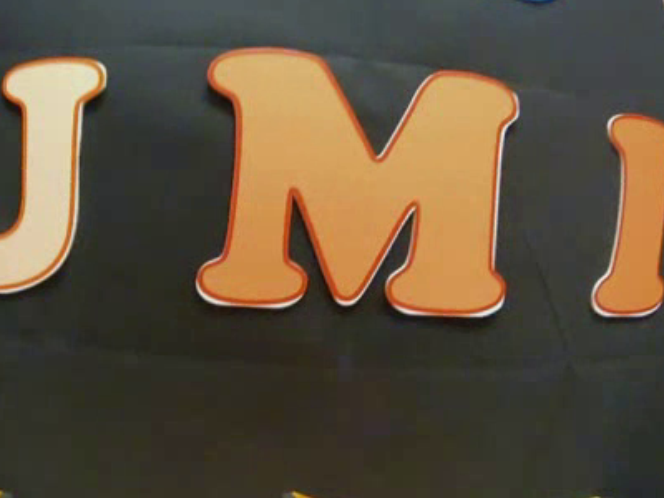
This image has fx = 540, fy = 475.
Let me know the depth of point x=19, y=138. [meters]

Roughly 0.533 m.

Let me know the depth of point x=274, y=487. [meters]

Roughly 0.610 m.

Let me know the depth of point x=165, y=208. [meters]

Roughly 0.570 m.

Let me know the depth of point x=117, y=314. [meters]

Roughly 0.557 m.

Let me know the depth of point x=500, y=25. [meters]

Roughly 0.667 m.

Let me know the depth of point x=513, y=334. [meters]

Roughly 0.677 m.

